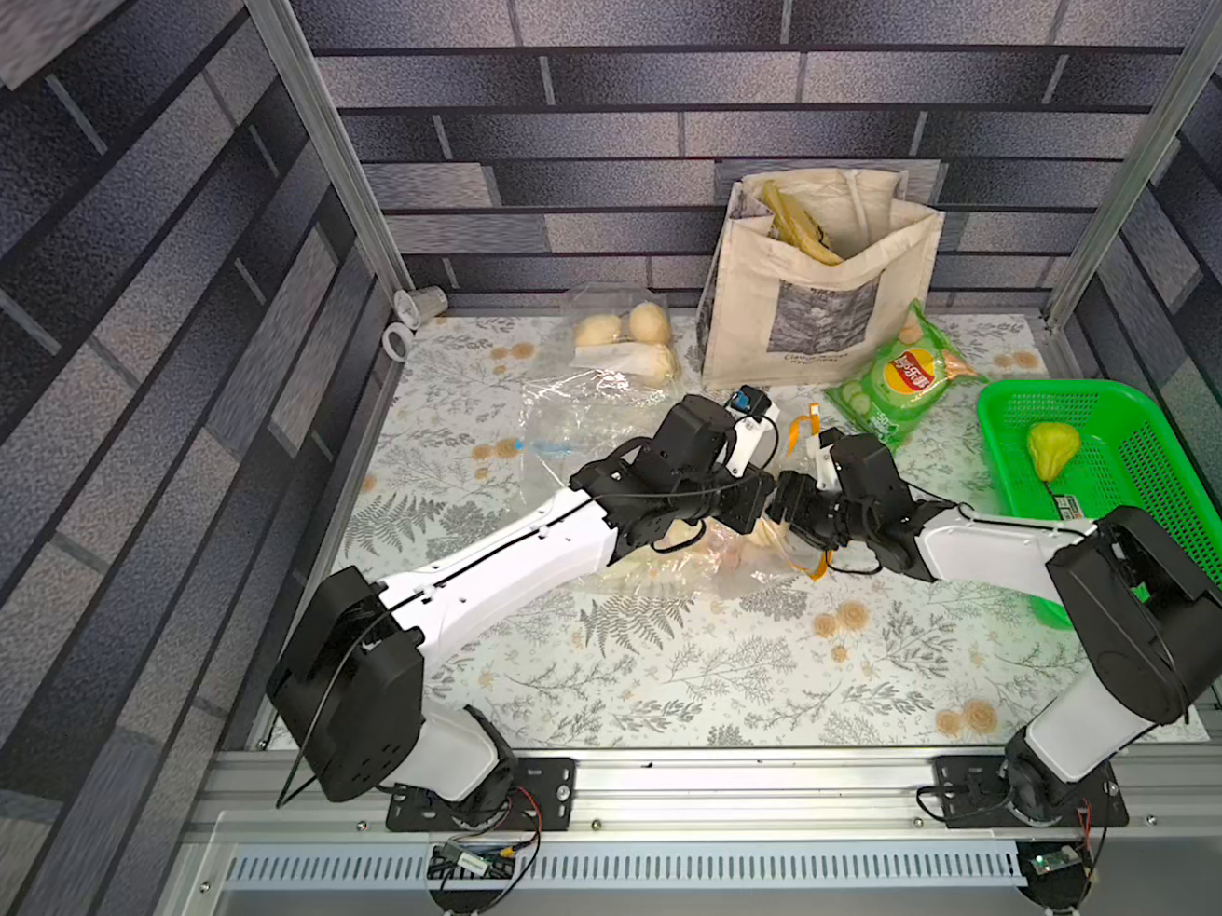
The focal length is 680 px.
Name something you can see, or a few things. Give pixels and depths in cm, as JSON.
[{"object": "green fruit", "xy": [1050, 444], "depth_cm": 98.8}, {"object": "clear bag of buns", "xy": [624, 334], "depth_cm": 113.9}, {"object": "aluminium base rail", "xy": [1206, 838], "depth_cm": 77.0}, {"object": "beige canvas tote bag", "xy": [810, 274], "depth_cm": 90.2}, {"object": "yellow snack packet in tote", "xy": [792, 224], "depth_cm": 97.4}, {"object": "white cup", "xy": [413, 306], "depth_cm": 116.9}]
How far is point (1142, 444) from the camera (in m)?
0.987
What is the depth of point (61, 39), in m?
0.578
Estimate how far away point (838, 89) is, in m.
0.966
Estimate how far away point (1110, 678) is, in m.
0.496
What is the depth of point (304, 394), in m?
0.944
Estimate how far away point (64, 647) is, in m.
0.588
